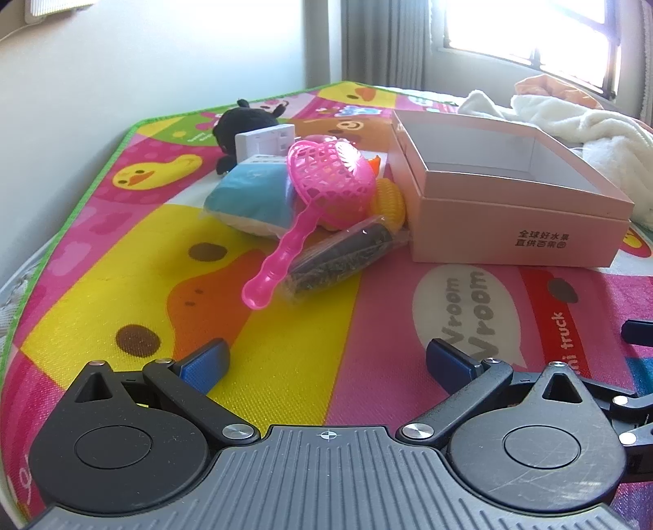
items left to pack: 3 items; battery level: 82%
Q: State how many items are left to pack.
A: 3 items
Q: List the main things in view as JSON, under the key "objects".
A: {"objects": ["pink box", "pink slotted scoop", "blue and white pouch", "dark item in clear wrapping", "black plush toy", "small white box-shaped item", "yellow item", "colourful patterned mat", "white blanket", "curtain", "window", "gripper"]}
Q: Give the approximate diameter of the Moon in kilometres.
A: About 3,475 km
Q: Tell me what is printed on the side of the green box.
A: The box is pink, with dark Chinese characters.
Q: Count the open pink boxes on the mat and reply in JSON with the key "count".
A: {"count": 1}
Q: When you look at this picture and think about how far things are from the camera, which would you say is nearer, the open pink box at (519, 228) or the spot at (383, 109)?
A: the open pink box at (519, 228)
